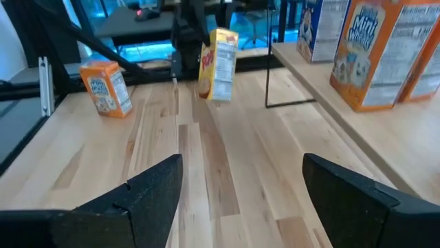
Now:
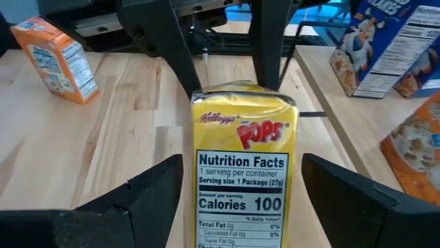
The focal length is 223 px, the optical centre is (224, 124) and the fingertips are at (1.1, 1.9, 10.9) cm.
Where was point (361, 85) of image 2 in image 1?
[314, 52]
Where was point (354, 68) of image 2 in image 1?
[307, 43]
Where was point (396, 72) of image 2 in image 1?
[332, 37]
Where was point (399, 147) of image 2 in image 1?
[336, 75]
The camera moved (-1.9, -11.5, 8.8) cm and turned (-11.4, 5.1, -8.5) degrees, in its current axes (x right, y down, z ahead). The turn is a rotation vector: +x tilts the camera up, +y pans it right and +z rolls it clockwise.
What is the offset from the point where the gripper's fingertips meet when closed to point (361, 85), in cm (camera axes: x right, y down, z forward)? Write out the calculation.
Match in image 1: (314, 52)
Lens distortion: small
Corrected for the turn = (314, 52) rotated by (11.4, -5.1, 8.5) degrees = (311, 17)
Shift in y = 17 - 85 = -68 px
Pixels from centre = 17 - 124 = -107 px
Depth = (focal length × move down - pixels from centre × move ahead) / shift = (223 × (-11.5) - (-107) × 8.8) / (-68) = (-2564.5 - (-941.6)) / (-68) = -1622.9 / (-68) = 23.9 cm
Right of the camera ≈ 14.9 cm
Down from the camera ≈ -4.1 cm
From the fingertips = (right, down, depth) - fingertips = (14.9, -4.1, 23.9) - (1.1, 1.9, 10.9) = (13.8, -6.0, 13.0) cm
Between the fingers? no
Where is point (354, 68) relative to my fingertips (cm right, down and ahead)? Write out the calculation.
Match in image 1: (307, 43)
Lens distortion: small
Corrected for the turn = (307, 43) rotated by (11.4, -5.1, 8.5) degrees = (307, 5)
Shift in y = 5 - 68 = -63 px
Pixels from centre = 5 - 124 = -119 px
Depth = (focal length × move down - pixels from centre × move ahead) / shift = (223 × (-11.5) - (-119) × 8.8) / (-63) = (-2564.5 - (-1047.2)) / (-63) = -1517.3 / (-63) = 24.1 cm
Right of the camera = (x - centre x) × depth / focal length = (354 - 224) × 24.1 / 223 = 14.0 cm
Down from the camera = (y - centre y) × depth / focal length = (68 - 124) × 24.1 / 223 = -6.1 cm
From the fingertips = (right, down, depth) - fingertips = (14.0, -6.1, 24.1) - (1.1, 1.9, 10.9) = (12.9, -8.0, 13.2) cm
Between the fingers? no
